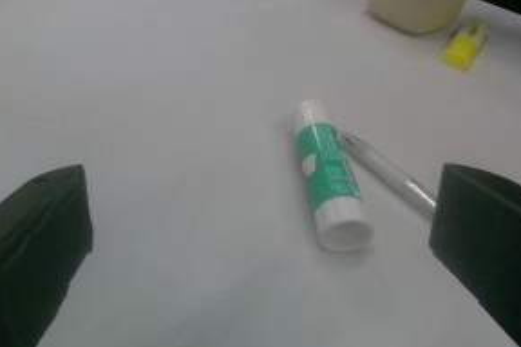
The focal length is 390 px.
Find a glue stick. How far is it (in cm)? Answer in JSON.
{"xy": [342, 228], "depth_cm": 17.9}
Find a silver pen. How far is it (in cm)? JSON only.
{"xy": [418, 197], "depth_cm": 21.6}
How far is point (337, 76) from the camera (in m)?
0.324
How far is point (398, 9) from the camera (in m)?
0.401
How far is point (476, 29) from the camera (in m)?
0.408
